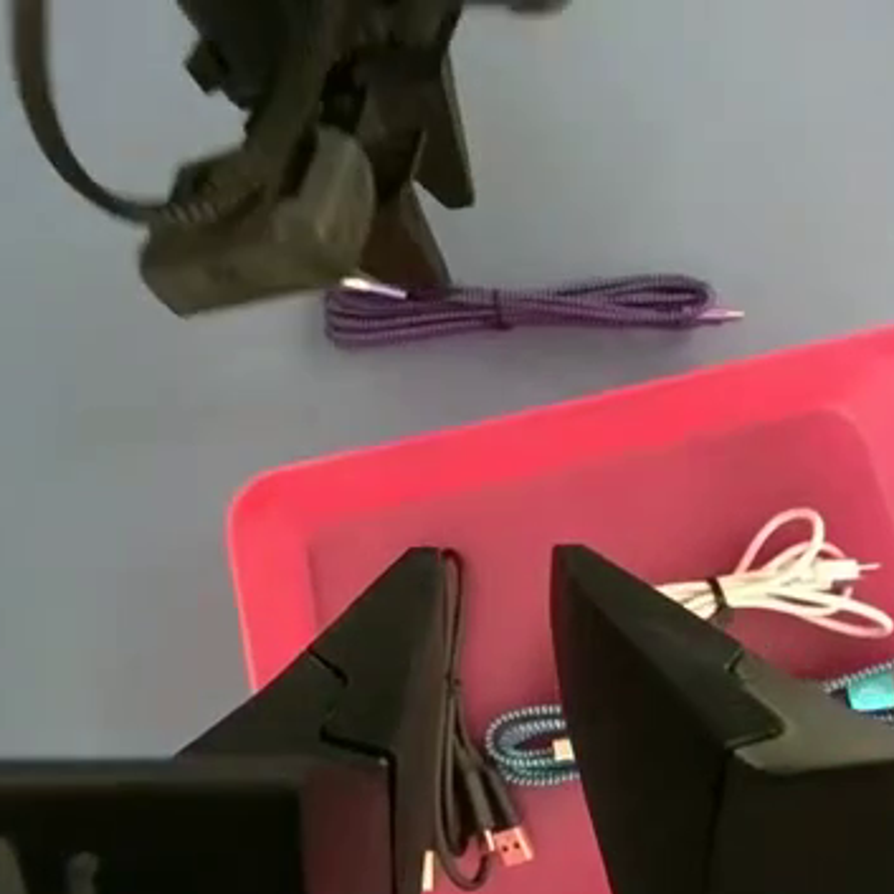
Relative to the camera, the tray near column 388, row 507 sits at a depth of 0.339m.
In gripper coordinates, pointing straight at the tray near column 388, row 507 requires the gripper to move down.
